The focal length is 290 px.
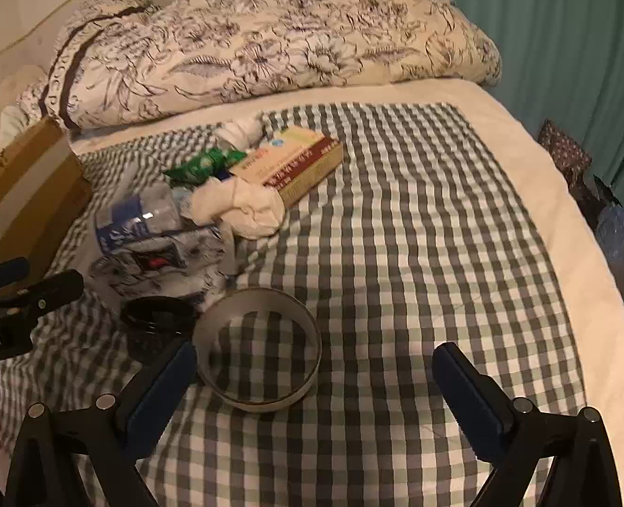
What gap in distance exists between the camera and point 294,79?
1.487ft

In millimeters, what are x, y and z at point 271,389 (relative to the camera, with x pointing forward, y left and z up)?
(179, 27, -92)

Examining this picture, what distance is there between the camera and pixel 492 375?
160 mm

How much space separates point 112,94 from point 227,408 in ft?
1.957

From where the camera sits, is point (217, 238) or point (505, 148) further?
point (505, 148)

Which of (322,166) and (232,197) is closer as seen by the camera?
(232,197)

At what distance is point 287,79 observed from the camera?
0.449 metres

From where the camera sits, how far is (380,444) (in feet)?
0.481

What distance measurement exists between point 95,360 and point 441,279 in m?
0.309

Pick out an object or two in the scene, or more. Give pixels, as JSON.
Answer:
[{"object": "tape ring", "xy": [260, 352]}]

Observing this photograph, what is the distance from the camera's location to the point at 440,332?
0.187 meters

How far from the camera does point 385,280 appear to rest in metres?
0.223

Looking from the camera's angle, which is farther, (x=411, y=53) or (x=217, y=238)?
(x=411, y=53)

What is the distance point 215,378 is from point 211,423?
0.111 feet

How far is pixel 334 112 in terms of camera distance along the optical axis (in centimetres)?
37.7

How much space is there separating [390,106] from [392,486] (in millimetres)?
452

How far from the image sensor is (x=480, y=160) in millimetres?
288

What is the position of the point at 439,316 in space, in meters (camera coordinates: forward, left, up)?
(0.195, -0.094, -0.046)
